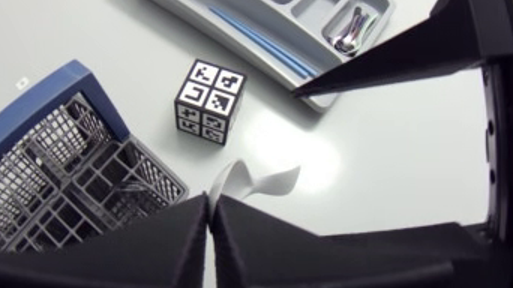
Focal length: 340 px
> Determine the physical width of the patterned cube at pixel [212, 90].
Approximately 6.1 centimetres.
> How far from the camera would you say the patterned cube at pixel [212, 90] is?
Approximately 35.0 centimetres.
